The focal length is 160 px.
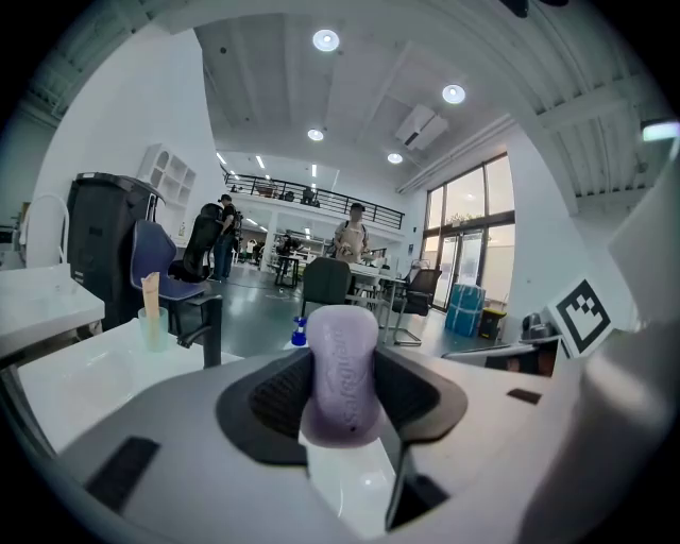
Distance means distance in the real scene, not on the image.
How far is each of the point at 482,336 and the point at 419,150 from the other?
574.0 centimetres

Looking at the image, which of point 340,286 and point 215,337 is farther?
point 340,286

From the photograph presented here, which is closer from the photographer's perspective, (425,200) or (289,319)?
(289,319)

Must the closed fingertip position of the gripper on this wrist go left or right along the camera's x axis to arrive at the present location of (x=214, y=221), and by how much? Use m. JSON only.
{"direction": "left", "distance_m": 1.237}

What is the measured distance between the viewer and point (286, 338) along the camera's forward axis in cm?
132.4

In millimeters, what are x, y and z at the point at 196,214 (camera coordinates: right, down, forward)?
(-2551, -1016, 2181)

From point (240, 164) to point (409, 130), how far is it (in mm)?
6846

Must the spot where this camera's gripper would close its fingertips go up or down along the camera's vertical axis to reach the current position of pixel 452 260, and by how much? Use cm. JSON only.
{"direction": "up", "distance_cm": 35.1}

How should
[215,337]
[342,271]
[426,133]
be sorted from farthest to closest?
1. [426,133]
2. [342,271]
3. [215,337]

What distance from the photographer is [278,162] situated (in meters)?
5.639

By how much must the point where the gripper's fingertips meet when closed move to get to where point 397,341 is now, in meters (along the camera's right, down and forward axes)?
(0.640, 0.738, 1.548)

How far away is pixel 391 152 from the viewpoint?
475.9cm

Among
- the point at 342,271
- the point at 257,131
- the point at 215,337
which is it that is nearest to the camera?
the point at 215,337

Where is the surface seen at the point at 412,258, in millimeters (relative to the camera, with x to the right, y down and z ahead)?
(2551, -443, 5332)

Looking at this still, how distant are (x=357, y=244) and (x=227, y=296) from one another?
1.907 meters

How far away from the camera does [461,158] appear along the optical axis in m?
3.323

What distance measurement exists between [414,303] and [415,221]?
4.624 meters

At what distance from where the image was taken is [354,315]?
0.328ft

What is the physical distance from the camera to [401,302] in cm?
168.1

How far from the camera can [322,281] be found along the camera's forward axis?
1305 millimetres

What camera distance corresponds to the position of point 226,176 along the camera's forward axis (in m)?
4.642

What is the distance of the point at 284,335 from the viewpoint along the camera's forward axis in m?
1.381

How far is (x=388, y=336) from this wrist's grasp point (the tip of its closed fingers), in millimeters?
1954

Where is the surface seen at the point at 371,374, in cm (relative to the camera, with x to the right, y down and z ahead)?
(1.9, 6.3, 8.7)

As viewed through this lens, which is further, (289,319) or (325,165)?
(325,165)

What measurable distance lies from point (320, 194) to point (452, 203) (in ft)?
14.584

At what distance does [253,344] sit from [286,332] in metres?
0.386
